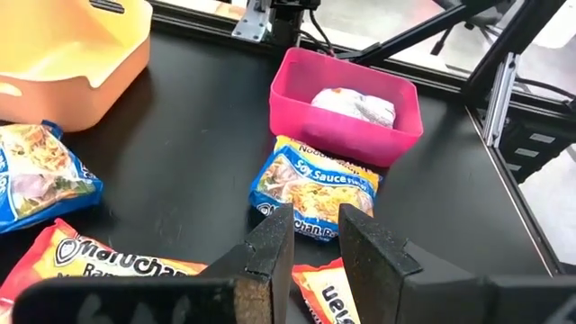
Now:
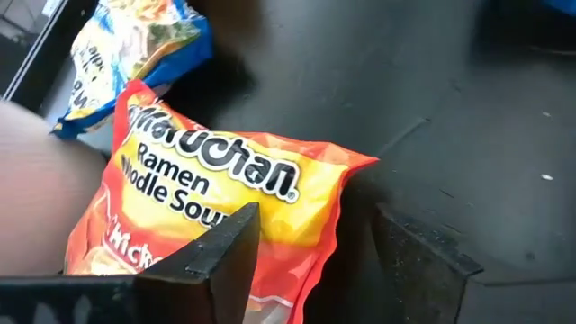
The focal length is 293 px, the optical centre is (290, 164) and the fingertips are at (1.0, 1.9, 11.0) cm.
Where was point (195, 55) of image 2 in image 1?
[86, 202]
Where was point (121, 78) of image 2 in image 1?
[8, 206]
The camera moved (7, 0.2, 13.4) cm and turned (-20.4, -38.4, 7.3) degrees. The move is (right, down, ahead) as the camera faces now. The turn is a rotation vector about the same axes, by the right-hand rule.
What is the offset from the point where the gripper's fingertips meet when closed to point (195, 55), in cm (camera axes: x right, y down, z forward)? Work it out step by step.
In image 1: (86, 202)
Lens distortion: small
Without the rotation = (86, 202) rotated by (20.4, 38.4, -7.3) degrees = (308, 105)
Shift in x = 308 - 195 = 113 px
Pixels from centre = 308 - 290 = 18 px
Depth = (focal length * move right - pixels from centre * move ahead) / shift = (293 * 7 - 18 * 13.4) / 113 = (2051 - 241.2) / 113 = 1809.8 / 113 = 16.0 cm
Right of the camera = (x - centre x) * depth / focal length = (195 - 290) * 16.0 / 293 = -5.2 cm
Down from the camera = (y - centre y) * depth / focal length = (55 - 164) * 16.0 / 293 = -6.0 cm
Offset = (right, down, depth) - fingertips = (-5.2, -6.0, 16.0) - (1.0, 1.9, 11.0) = (-6.2, -7.9, 5.0) cm
Between the fingers? no
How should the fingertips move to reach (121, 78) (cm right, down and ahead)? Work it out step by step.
In image 1: (8, 206)
Lens distortion: small
Without the rotation = (8, 206) rotated by (20.4, 38.4, -7.3) degrees = (262, 115)
Shift in x = 262 - 121 = 141 px
Pixels from centre = 262 - 290 = -28 px
Depth = (focal length * move right - pixels from centre * move ahead) / shift = (293 * 7 - (-28) * 13.4) / 141 = (2051 - (-375.2)) / 141 = 2426.2 / 141 = 17.2 cm
Right of the camera ~ -10.1 cm
Down from the camera ~ -5.1 cm
Offset = (right, down, depth) - fingertips = (-10.1, -5.1, 17.2) - (1.0, 1.9, 11.0) = (-11.1, -7.0, 6.2) cm
Between the fingers? no
